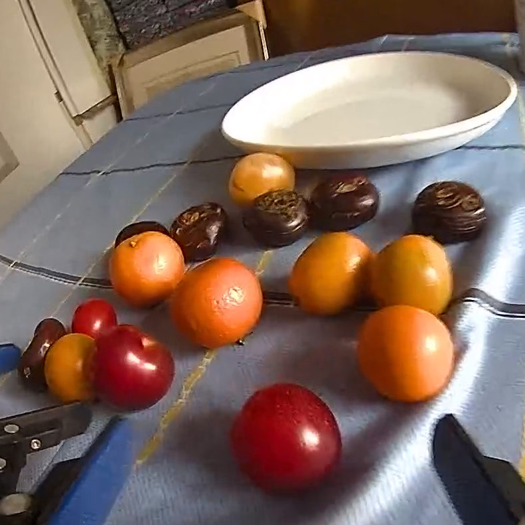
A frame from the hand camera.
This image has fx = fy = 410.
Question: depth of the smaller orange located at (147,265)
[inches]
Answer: 8.8 in

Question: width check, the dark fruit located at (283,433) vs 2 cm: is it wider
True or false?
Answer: true

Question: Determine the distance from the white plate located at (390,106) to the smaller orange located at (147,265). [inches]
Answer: 10.7 in

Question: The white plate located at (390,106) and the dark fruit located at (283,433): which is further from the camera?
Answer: the white plate

